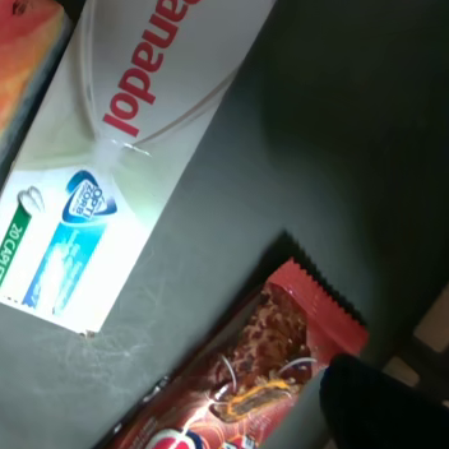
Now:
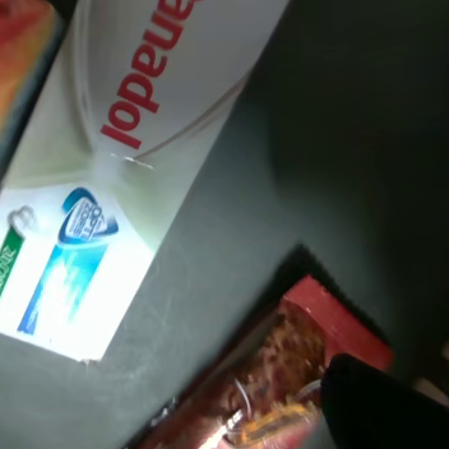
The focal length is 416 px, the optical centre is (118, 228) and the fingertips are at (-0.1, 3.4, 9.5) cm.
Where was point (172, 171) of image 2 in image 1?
[166, 157]
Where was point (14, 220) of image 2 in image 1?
[23, 198]
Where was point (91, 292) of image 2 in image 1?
[90, 268]
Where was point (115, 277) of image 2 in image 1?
[113, 253]
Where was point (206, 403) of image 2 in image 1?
[194, 379]
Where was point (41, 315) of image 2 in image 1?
[44, 289]
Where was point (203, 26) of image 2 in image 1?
[197, 26]
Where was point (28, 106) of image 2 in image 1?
[37, 97]
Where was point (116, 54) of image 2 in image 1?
[118, 51]
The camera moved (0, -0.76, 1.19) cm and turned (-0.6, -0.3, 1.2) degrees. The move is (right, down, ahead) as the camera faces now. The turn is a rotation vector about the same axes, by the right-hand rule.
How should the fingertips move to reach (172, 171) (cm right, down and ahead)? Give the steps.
Match in image 1: (166, 157)
Lens distortion: small
Corrected for the turn = (166, 157) rotated by (0.6, 0.3, -1.2) degrees = (167, 151)
Shift in y = 151 - 171 = -20 px
Pixels from centre = 151 - 228 = -77 px
Depth = (focal length · move down - pixels from centre · move ahead) / shift = (416 · (-0.76) - (-77) · 1.19) / (-20) = (-316.16 - (-91.63)) / (-20) = -224.53 / (-20) = 11.2 cm
Right of the camera = (x - centre x) · depth / focal length = (172 - 118) · 11.2 / 416 = 1.5 cm
Down from the camera = (y - centre y) · depth / focal length = (171 - 228) · 11.2 / 416 = -1.5 cm
Offset = (right, down, depth) - fingertips = (1.5, -1.5, 11.2) - (-0.1, 3.4, 9.5) = (1.6, -4.9, 1.7) cm
Between the fingers? no
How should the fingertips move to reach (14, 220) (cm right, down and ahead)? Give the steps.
Match in image 1: (23, 198)
Lens distortion: small
Corrected for the turn = (23, 198) rotated by (0.6, 0.3, -1.2) degrees = (25, 196)
Shift in y = 196 - 220 = -24 px
Pixels from centre = 196 - 228 = -32 px
Depth = (focal length · move down - pixels from centre · move ahead) / shift = (416 · (-0.76) - (-32) · 1.19) / (-24) = (-316.16 - (-38.08)) / (-24) = -278.08 / (-24) = 11.6 cm
Right of the camera = (x - centre x) · depth / focal length = (14 - 118) · 11.6 / 416 = -2.9 cm
Down from the camera = (y - centre y) · depth / focal length = (220 - 228) · 11.6 / 416 = -0.2 cm
Offset = (right, down, depth) - fingertips = (-2.9, -0.2, 11.6) - (-0.1, 3.4, 9.5) = (-2.8, -3.6, 2.1) cm
Between the fingers? no
